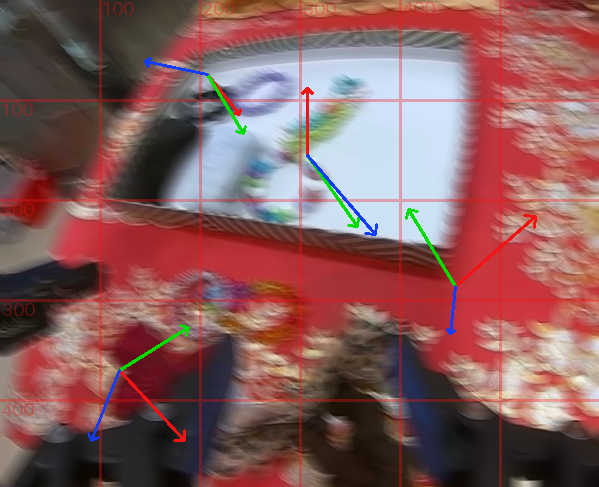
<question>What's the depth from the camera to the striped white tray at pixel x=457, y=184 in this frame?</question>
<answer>Roughly 217 millimeters.</answer>
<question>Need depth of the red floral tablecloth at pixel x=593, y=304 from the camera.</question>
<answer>Roughly 171 millimeters.</answer>
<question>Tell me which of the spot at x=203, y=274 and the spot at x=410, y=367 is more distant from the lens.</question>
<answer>The spot at x=203, y=274.</answer>
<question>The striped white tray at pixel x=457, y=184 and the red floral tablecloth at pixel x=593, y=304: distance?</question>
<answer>Roughly 127 millimeters.</answer>
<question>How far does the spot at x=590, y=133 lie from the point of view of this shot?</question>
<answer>Roughly 219 millimeters.</answer>
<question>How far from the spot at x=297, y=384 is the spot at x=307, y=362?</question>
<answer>Roughly 16 millimeters.</answer>
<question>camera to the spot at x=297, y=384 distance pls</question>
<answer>Roughly 219 millimeters.</answer>
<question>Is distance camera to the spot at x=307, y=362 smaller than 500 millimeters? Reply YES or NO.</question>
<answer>YES.</answer>
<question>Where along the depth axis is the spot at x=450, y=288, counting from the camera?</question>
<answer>Roughly 214 millimeters.</answer>
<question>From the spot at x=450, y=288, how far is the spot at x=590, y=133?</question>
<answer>Roughly 199 millimeters.</answer>
